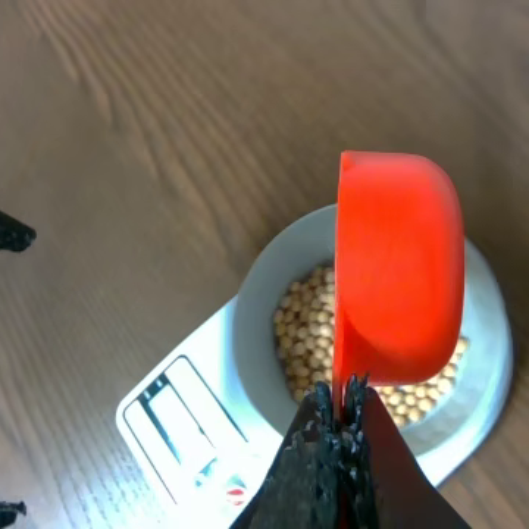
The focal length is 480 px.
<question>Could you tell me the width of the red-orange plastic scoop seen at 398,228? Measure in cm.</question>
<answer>3.0</answer>
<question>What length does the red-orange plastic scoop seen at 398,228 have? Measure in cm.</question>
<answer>5.7</answer>
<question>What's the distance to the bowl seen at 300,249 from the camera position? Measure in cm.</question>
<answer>24.4</answer>
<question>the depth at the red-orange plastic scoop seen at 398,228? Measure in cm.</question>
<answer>10.9</answer>
